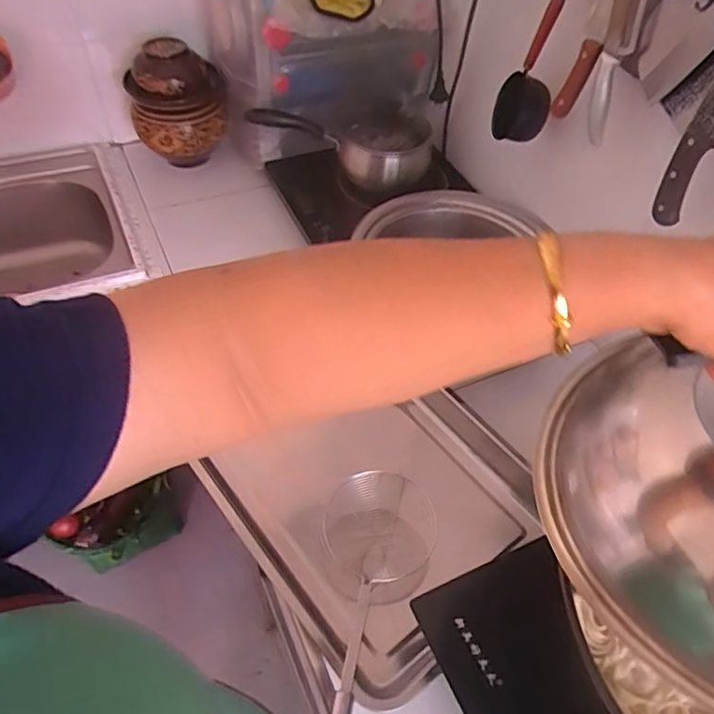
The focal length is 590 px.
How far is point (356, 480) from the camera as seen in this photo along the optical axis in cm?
73.1

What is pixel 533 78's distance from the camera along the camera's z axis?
2.763ft

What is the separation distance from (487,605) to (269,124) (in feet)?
3.002

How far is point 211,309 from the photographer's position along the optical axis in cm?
26.7

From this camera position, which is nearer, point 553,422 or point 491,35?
point 553,422

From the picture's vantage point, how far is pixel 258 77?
1.065 meters

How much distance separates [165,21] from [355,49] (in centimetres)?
94.0

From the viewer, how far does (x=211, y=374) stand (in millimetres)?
259

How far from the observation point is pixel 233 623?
1.321 metres

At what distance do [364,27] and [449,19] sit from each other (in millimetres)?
156

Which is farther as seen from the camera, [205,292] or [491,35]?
[491,35]

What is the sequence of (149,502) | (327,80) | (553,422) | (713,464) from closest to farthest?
1. (713,464)
2. (553,422)
3. (327,80)
4. (149,502)

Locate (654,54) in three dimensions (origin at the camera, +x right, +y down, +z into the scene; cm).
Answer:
(34.5, -35.0, 67.5)

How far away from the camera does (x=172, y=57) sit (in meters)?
1.112

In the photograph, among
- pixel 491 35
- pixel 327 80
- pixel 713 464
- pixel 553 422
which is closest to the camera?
pixel 713 464

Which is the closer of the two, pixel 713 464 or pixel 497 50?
pixel 713 464

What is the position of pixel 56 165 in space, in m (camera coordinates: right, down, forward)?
(-0.628, -0.400, 1.257)

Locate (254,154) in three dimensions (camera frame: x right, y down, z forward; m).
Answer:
(-0.209, -0.411, 1.210)

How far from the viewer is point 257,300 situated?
26.5 centimetres

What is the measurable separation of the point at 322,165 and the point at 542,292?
3.325 feet

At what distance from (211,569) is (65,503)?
1.266 m

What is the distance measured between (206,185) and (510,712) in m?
1.083

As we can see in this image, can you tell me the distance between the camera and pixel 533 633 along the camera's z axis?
0.647 metres
